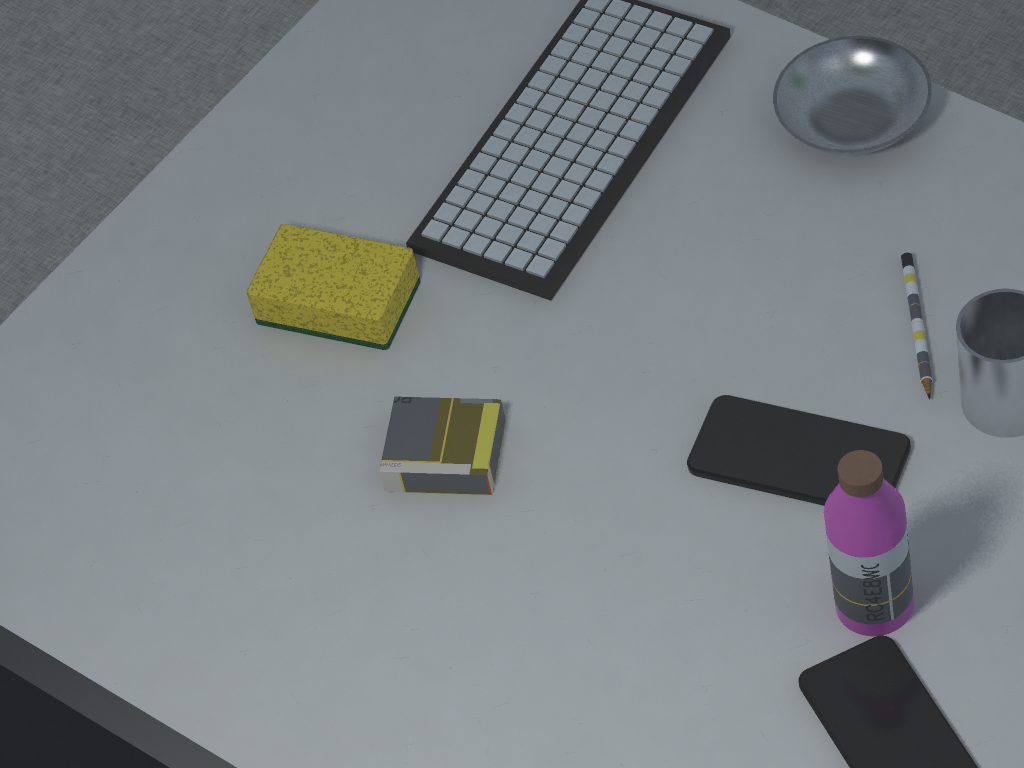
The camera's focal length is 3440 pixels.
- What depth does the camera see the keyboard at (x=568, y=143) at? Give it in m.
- 2.73 m.
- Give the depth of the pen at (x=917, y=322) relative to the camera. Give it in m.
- The pen at (x=917, y=322) sits about 2.58 m away.
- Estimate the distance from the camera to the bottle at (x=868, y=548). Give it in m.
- About 2.34 m from the camera.
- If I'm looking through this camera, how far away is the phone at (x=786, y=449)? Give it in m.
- About 2.52 m.
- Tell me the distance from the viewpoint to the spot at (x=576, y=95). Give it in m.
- 2.76 m from the camera.
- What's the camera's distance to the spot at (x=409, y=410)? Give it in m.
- Somewhere near 2.57 m.
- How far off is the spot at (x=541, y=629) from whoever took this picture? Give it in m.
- Estimated at 2.46 m.
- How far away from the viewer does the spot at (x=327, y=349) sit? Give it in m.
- 2.65 m from the camera.
